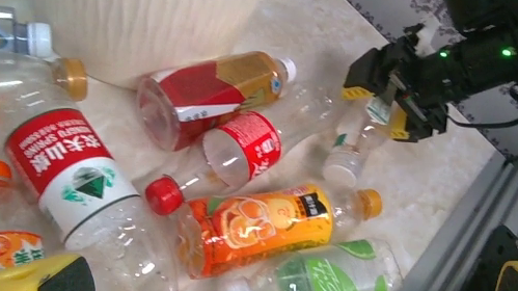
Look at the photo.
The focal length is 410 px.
Considering the red label at [210, 89] and the green-label bottle at [315, 284], which is closer to the gripper's fingertip position?
A. the red label B. the green-label bottle
Answer: B. the green-label bottle
To come in line with the gripper, should the orange-label bottle at [255, 230] be moved right or left in this photo?
A. right B. left
Answer: A. right
vertically in the picture, does the orange-label bottle at [255, 230] go down or up to reach the green-label bottle at [315, 284]?
A. down B. up
Answer: A. down
